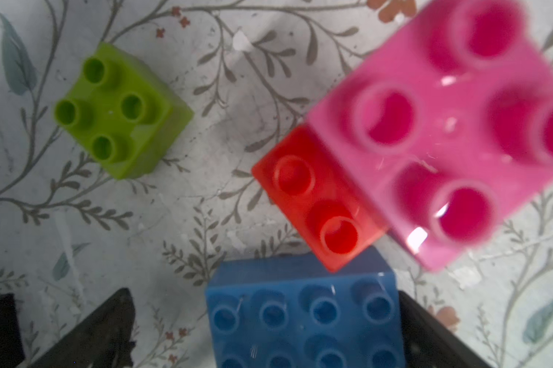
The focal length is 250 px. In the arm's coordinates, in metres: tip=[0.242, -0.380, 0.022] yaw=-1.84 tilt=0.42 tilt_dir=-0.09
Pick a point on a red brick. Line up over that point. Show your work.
Red brick: pixel (312, 206)
Spot straight below the gripper: (267, 303)
Gap right in the picture: about 0.014 m
Gap up in the picture: about 0.042 m
Picture right, in the arm's axes = (cos(yaw), sin(yaw)) = (cos(-1.84), sin(-1.84)) = (-0.266, -0.964)
Picture up, in the arm's axes = (-sin(yaw), cos(yaw)) = (0.964, -0.266)
Move = gap right * picture right + gap up * picture up = 0.014 * (-0.266, -0.964) + 0.042 * (0.964, -0.266) = (0.037, -0.025) m
New position = tip + move = (0.242, -0.380) + (0.037, -0.025) = (0.279, -0.405) m
Distance to move = sqrt(0.037^2 + (-0.025)^2) = 0.045 m
Lined up before moving (within 0.02 m)? 0.045 >= 0.02, so no
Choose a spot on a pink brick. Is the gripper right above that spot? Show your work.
Pink brick: pixel (457, 122)
Spot straight below the gripper: (267, 303)
Gap right in the picture: about 0.034 m
Gap up in the picture: about 0.059 m
Picture right, in the arm's axes = (cos(yaw), sin(yaw)) = (cos(-1.84), sin(-1.84)) = (-0.266, -0.964)
Picture up, in the arm's axes = (-sin(yaw), cos(yaw)) = (0.964, -0.266)
Move = gap right * picture right + gap up * picture up = 0.034 * (-0.266, -0.964) + 0.059 * (0.964, -0.266) = (0.048, -0.048) m
New position = tip + move = (0.242, -0.380) + (0.048, -0.048) = (0.290, -0.428) m
Distance to move = sqrt(0.048^2 + (-0.048)^2) = 0.068 m
Lined up (within 0.02 m)? 0.068 >= 0.02, so no
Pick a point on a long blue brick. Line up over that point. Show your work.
Long blue brick: pixel (304, 320)
Spot straight below the gripper: (267, 303)
Gap right in the picture: about 0.014 m
Gap up in the picture: about 0.003 m
Picture right, in the arm's axes = (cos(yaw), sin(yaw)) = (cos(-1.84), sin(-1.84)) = (-0.266, -0.964)
Picture up, in the arm's axes = (-sin(yaw), cos(yaw)) = (0.964, -0.266)
Move = gap right * picture right + gap up * picture up = 0.014 * (-0.266, -0.964) + 0.003 * (0.964, -0.266) = (-0.001, -0.014) m
New position = tip + move = (0.242, -0.380) + (-0.001, -0.014) = (0.241, -0.394) m
Distance to move = sqrt((-0.001)^2 + (-0.014)^2) = 0.014 m
Lined up before moving (within 0.02 m)? 0.014 < 0.02, so yes
